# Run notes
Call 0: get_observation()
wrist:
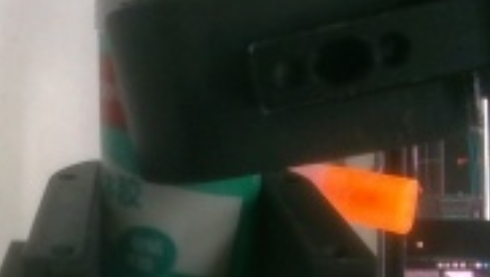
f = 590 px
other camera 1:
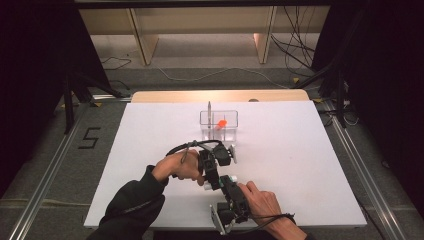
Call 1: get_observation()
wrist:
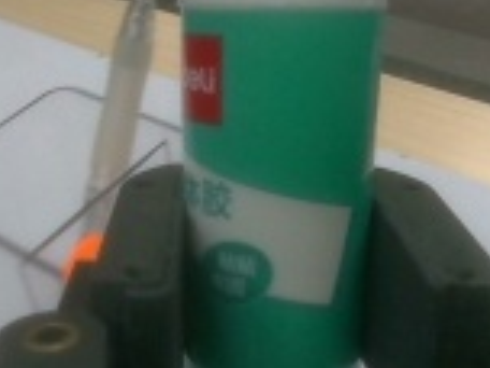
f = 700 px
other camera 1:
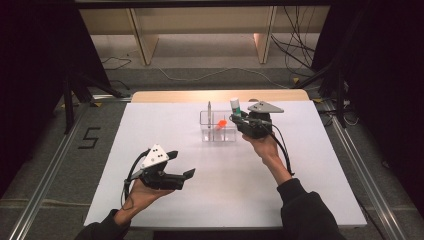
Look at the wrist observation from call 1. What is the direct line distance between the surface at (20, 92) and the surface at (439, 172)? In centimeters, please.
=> 23.9 centimeters
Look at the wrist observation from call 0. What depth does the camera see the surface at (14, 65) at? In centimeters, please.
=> 16.7 centimeters
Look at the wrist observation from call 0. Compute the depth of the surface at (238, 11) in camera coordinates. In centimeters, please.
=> 6.8 centimeters
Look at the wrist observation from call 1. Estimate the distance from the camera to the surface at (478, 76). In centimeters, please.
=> 167.4 centimeters
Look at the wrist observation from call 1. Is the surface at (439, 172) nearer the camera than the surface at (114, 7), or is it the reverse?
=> the surface at (439, 172)
